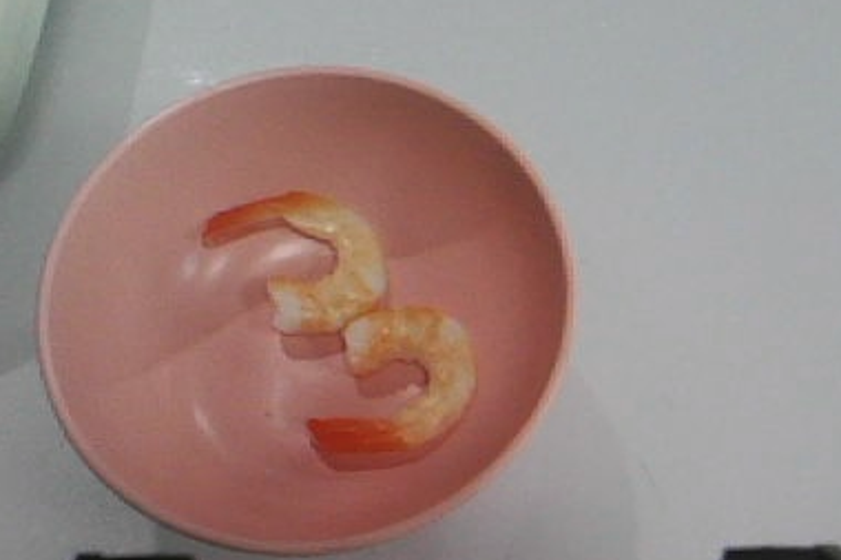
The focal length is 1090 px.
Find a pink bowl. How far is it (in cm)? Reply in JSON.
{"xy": [180, 395], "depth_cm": 31.0}
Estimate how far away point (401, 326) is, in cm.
31.8
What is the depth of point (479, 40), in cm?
37.8
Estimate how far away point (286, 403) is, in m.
0.318
